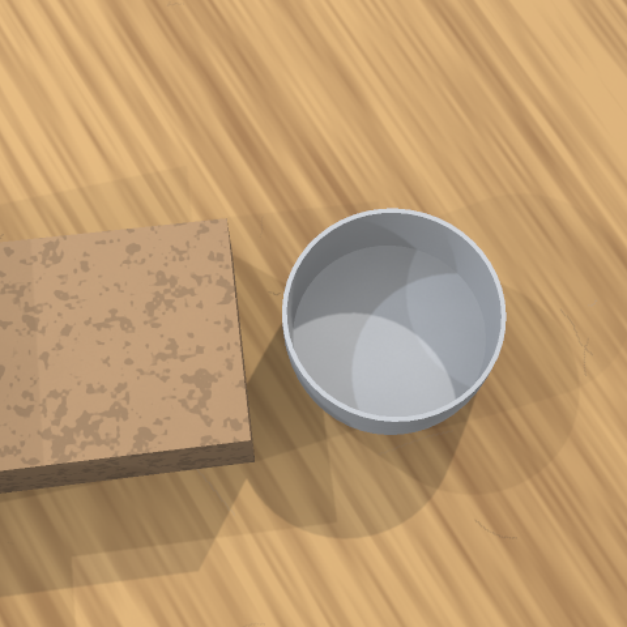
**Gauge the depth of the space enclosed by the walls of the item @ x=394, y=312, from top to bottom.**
0.024 m

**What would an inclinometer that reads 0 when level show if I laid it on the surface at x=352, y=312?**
0°

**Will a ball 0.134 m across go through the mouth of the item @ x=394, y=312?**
nope

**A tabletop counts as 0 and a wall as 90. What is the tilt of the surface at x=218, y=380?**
0°

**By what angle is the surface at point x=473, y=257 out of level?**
88°

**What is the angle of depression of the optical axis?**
72°

